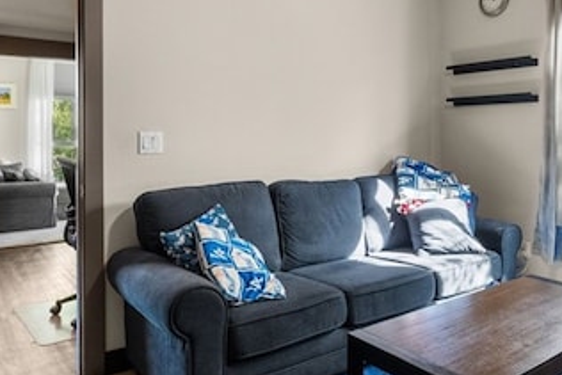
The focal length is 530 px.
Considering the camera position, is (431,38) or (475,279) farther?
(431,38)

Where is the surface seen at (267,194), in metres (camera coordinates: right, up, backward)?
(-0.06, -0.03, -3.24)

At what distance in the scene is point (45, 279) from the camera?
16.4 ft

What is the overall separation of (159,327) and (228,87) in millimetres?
1466

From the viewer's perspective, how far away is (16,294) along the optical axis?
4560 mm

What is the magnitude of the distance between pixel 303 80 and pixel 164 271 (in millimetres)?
1642

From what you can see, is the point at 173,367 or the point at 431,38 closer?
the point at 173,367

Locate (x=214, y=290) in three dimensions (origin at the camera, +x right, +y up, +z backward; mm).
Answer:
(-243, -398, -2248)

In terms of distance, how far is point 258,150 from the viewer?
11.3 feet

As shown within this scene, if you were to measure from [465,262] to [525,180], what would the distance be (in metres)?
0.96

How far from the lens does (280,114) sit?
3.50 m

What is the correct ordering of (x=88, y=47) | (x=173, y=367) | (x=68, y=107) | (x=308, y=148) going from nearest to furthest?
(x=173, y=367), (x=88, y=47), (x=308, y=148), (x=68, y=107)

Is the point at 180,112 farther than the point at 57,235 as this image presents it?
No

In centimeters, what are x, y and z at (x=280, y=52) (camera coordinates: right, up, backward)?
(0, 88, -345)

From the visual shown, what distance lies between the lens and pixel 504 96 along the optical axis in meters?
3.62

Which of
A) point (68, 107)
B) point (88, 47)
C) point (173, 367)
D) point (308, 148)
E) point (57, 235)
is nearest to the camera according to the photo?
point (173, 367)

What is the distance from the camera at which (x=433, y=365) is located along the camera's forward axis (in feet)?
5.81

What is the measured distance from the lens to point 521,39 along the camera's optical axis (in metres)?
3.49

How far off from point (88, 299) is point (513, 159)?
281 cm

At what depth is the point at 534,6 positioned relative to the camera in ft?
11.1

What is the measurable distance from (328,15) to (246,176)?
1269 mm

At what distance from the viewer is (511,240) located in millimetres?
3315

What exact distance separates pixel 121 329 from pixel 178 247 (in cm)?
65
